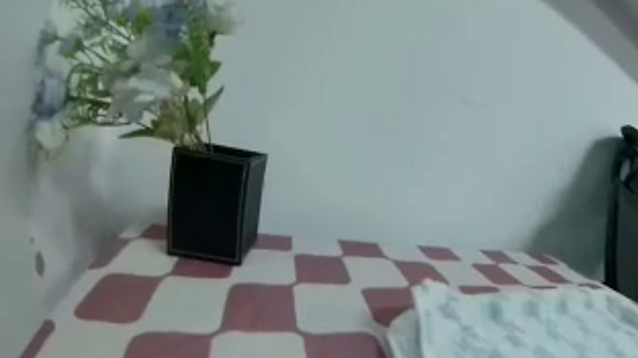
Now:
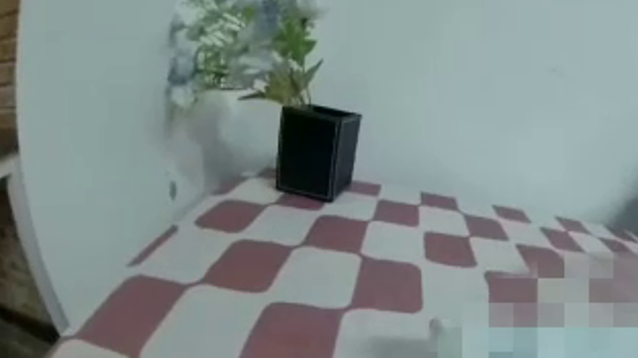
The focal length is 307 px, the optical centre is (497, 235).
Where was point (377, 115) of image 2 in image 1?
[278, 155]
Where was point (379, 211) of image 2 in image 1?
[300, 270]
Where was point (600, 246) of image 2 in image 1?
[531, 274]
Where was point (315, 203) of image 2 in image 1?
[222, 268]
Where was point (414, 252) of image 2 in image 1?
[359, 317]
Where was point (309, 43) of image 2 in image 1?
[214, 65]
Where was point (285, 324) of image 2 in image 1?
out of view
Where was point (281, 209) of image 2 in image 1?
[181, 281]
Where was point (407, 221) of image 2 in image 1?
[337, 279]
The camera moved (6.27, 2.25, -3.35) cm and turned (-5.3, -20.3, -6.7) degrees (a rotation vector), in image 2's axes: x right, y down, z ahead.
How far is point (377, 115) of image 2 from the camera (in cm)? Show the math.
Match in image 1: (278, 155)
Lens distortion: too large to triangulate
Depth ≈ 52.1 cm
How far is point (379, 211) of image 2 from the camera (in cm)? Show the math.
Match in image 1: (300, 270)
Lens distortion: too large to triangulate
Depth ≈ 42.6 cm
